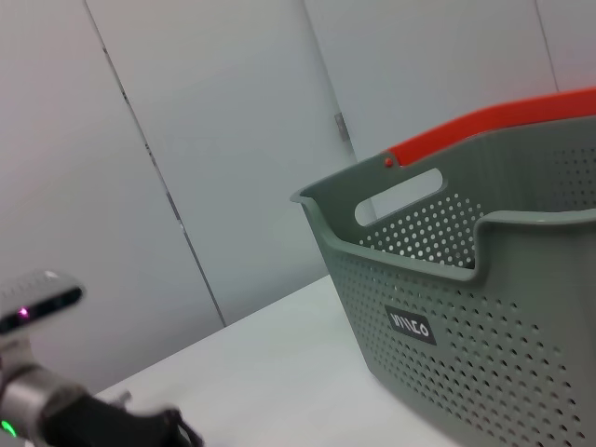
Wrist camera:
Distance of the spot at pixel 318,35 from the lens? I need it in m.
Around 0.860 meters
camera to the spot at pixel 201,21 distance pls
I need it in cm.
Around 81.6 centimeters
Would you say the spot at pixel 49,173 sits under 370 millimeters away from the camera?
No
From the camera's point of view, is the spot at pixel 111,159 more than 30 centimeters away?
Yes
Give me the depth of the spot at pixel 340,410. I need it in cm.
Around 53.3 centimeters
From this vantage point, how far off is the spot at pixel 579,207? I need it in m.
Around 0.547 meters
